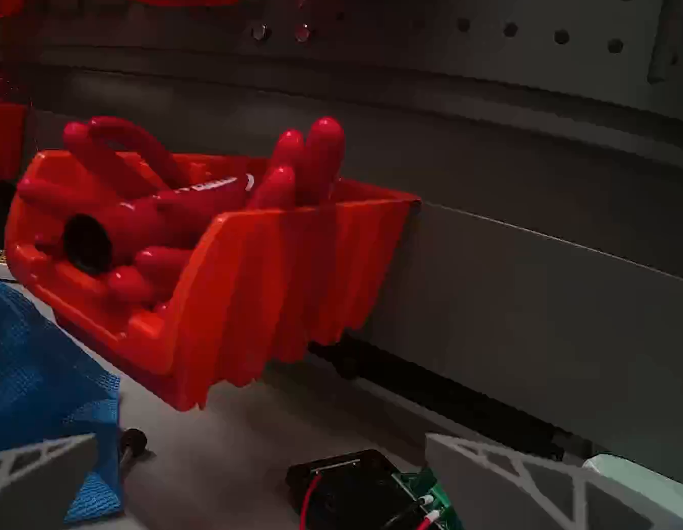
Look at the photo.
Prompt: Say the depth of the spot at pixel (17,150). Use m. Format: JSON
Response: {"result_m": 0.438}

Prompt: distance camera the towel at (15,371)
Use m. Format: JSON
Response: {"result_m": 0.188}

Prompt: Check the photo: how much farther is the spot at pixel (402,181) than the spot at pixel (364,238), in m? Format: JSON
Response: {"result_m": 0.082}

